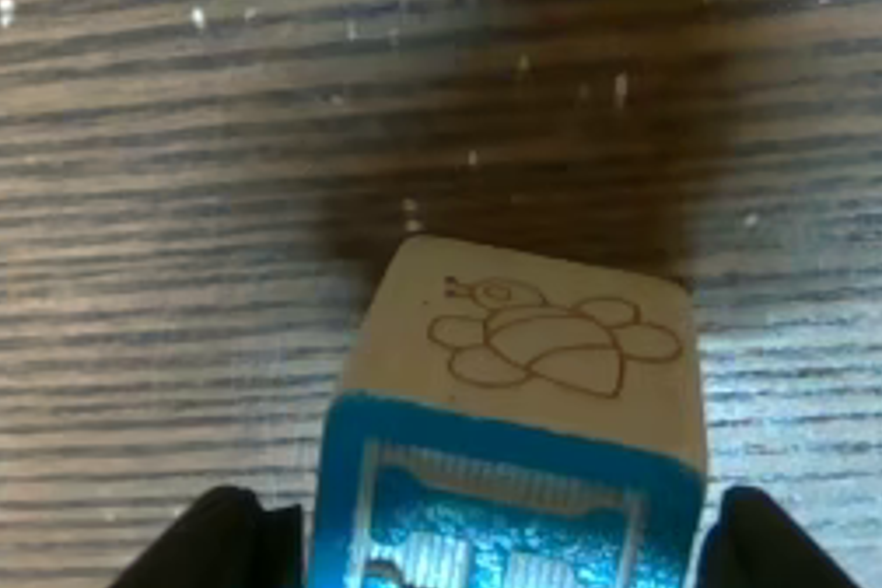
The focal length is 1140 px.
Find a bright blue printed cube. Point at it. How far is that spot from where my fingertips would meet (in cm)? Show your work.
Where the fingertips would meet: pixel (447, 555), depth ≈ 9.5 cm
Bright blue printed cube: pixel (512, 435), depth ≈ 8.4 cm
Forward = object depth − fingertip depth = 8.4 − 9.5 = -1.1 cm
Right of the fingertips ≈ 0.5 cm
Down from the fingertips ≈ -1.3 cm
Total distance = √(forward² + right² + down²) = √((-1.1)² + 0.5² + (-1.3)²) = 1.8 cm
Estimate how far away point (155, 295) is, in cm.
12.2
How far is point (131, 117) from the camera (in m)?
0.116
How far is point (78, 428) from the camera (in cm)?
13.0
